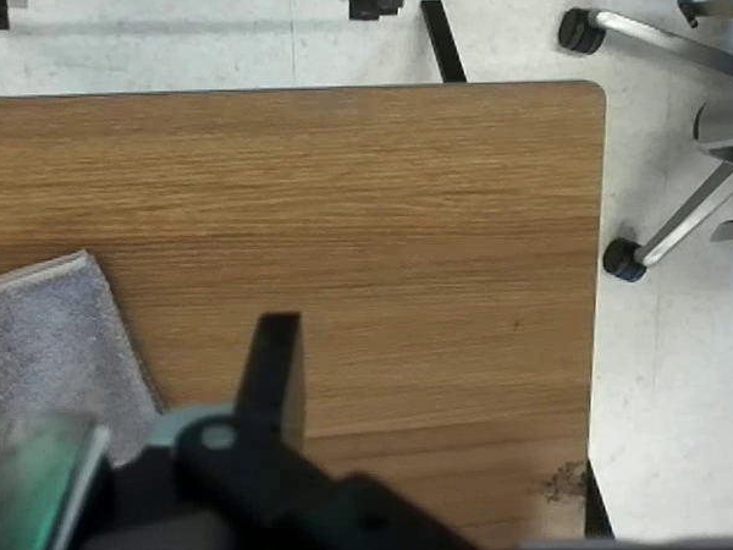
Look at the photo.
**depth from camera for the surface at (3, 234)
(in m) Return JSON.**
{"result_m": 0.66}

**Q: distance between the surface at (602, 311) and the surface at (3, 234) (m)? Return JSON.**
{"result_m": 1.04}

**Seen from the camera, which is farther off, the surface at (525, 136) or the surface at (602, 311)? Return JSON.**
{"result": "surface at (602, 311)"}

